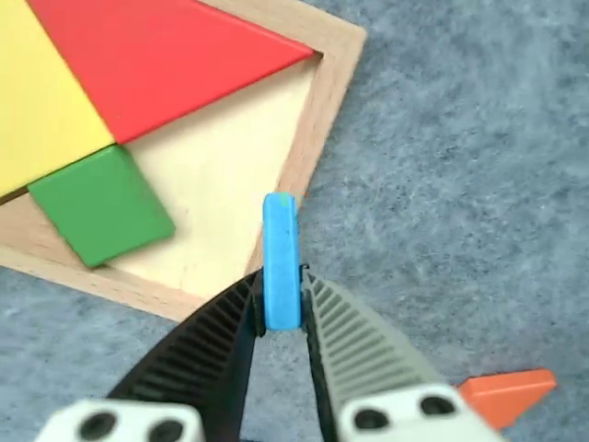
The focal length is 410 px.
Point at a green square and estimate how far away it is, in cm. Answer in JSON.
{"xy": [101, 204], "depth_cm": 14.2}
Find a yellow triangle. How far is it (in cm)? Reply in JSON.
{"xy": [41, 110], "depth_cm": 13.2}
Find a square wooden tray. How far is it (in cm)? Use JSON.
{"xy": [319, 115], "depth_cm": 13.0}
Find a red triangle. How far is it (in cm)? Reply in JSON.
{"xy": [166, 60], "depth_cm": 12.4}
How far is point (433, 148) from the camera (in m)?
0.141
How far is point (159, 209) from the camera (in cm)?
14.5
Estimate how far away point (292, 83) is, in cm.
13.1
